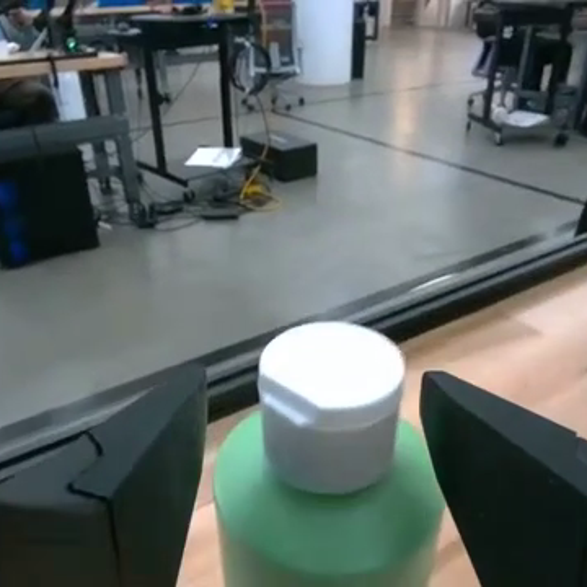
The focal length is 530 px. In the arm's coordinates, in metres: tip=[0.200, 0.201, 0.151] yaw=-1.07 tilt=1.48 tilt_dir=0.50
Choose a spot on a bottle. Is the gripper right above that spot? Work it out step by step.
Bottle: pixel (330, 506)
Going straight down, the gripper lands at: (316, 390)
Error right in the image: about 0.002 m
Error up in the image: about -0.017 m
Image right, in the arm's axes = (cos(yaw), sin(yaw)) = (cos(-1.07), sin(-1.07)) = (0.480, -0.877)
Image up, in the arm's axes = (-sin(yaw), cos(yaw)) = (0.877, 0.480)
Move = error right * image right + error up * image up = 0.002 * (0.480, -0.877) + (-0.017) * (0.877, 0.480) = (-0.014, -0.010) m
Target = tip + move = (0.200, 0.201) + (-0.014, -0.010) = (0.186, 0.191) m
Distance to move = sqrt((-0.014)^2 + (-0.010)^2) = 0.017 m
Lined up (within 0.02 m)? 0.017 < 0.02, so yes
